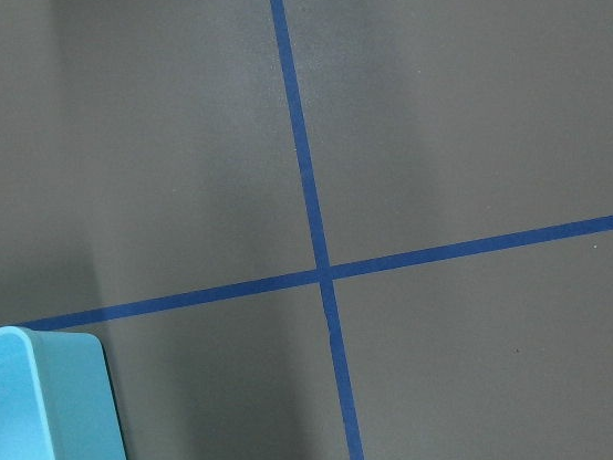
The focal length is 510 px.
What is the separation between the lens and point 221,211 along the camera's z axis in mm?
390

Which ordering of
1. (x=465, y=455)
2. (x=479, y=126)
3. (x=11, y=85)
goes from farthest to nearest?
(x=11, y=85), (x=479, y=126), (x=465, y=455)

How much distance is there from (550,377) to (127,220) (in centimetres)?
33.2

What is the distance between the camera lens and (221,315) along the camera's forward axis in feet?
1.251

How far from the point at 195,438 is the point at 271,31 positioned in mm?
317

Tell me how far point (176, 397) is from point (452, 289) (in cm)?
21.9

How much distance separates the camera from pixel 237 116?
1.305 feet

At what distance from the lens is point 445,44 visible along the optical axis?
393 mm

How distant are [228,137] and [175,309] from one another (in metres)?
0.138

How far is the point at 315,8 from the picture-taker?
15.88 inches

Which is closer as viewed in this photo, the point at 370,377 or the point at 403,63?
the point at 370,377

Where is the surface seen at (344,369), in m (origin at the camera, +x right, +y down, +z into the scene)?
(0.028, 0.102, 0.371)

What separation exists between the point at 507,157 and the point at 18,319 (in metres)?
0.392

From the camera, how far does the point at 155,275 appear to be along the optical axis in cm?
38.8

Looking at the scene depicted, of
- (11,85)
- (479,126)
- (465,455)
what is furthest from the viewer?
(11,85)

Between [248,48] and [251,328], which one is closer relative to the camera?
[251,328]

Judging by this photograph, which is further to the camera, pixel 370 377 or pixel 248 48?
pixel 248 48

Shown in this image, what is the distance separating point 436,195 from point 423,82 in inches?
3.44

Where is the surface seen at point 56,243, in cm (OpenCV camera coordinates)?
(-19.6, 1.1, 39.6)

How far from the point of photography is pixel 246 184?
39.1cm

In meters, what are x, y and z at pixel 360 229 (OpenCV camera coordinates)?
(0.040, 0.000, 0.382)

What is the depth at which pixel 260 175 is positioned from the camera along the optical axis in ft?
1.283

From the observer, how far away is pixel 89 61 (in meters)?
0.411
